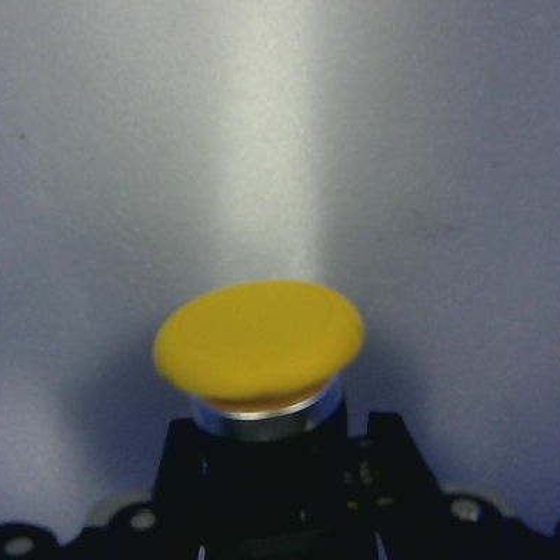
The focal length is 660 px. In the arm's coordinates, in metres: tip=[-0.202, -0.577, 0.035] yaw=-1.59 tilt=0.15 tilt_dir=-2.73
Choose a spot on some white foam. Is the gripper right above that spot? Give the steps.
White foam: pixel (139, 95)
Where the gripper would land: (280, 440)
Offset right in the picture ~ -0.031 m
Offset up in the picture ~ 0.086 m
Picture right, in the arm's axes = (cos(yaw), sin(yaw)) = (cos(-1.59), sin(-1.59)) = (-0.019, -1.000)
Picture up, in the arm's axes = (-sin(yaw), cos(yaw)) = (1.000, -0.019)
Move = offset right * picture right + offset up * picture up = -0.031 * (-0.019, -1.000) + 0.086 * (1.000, -0.019) = (0.087, 0.029) m
Goal = tip + move = (-0.202, -0.577) + (0.087, 0.029) = (-0.115, -0.548) m
Distance to move = sqrt(0.087**2 + 0.029**2) = 0.092 m
Lined up (within 0.02 m)? 0.092 >= 0.02, so no
